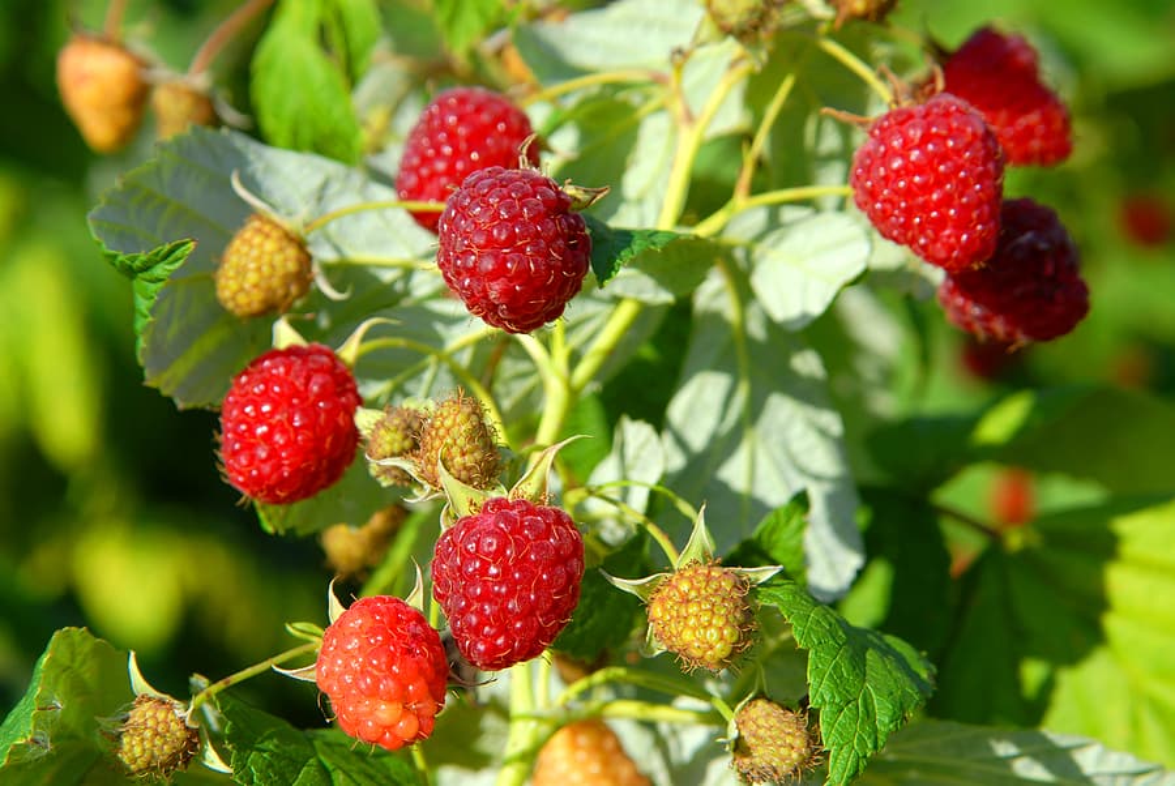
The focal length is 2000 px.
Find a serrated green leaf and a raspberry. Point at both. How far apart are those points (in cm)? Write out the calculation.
Serrated green leaf: at (761, 431), depth ≈ 28.9 cm
Raspberry: at (932, 182), depth ≈ 24.4 cm
Offset across the image ≈ 3.6 cm
Depth offset = 28.9 - 24.4 = 4.5 cm
Straight-line distance = sqrt(offset across the image^2 + depth offset^2) = sqrt(3.6^2 + 4.5^2) = 5.8 cm
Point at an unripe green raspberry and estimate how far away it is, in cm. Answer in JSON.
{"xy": [703, 615], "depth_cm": 22.6}
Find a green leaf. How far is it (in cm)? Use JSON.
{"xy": [210, 220], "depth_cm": 27.1}
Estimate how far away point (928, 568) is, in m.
0.305
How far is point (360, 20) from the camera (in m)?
0.317
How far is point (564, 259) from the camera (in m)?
0.228
